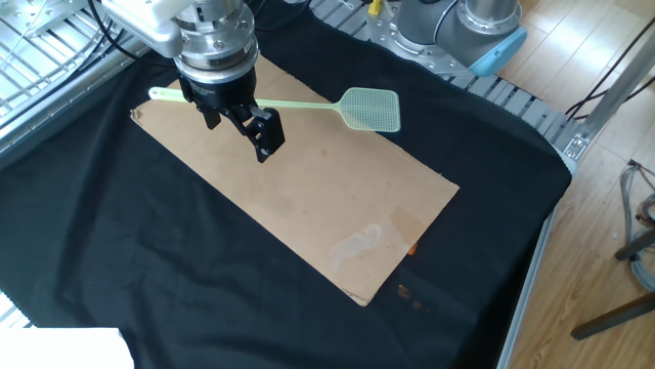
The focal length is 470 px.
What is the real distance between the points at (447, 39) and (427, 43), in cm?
8.3
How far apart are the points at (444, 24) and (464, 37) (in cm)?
5.6
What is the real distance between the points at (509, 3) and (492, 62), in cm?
11.3
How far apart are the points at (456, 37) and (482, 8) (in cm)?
9.4
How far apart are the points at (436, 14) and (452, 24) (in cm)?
3.9
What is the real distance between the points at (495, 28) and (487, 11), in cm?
3.9
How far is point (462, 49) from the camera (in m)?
0.892
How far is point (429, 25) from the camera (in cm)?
92.5
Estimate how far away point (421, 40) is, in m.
0.982
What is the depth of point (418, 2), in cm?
91.4
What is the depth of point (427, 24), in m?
0.928
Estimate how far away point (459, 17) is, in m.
0.858
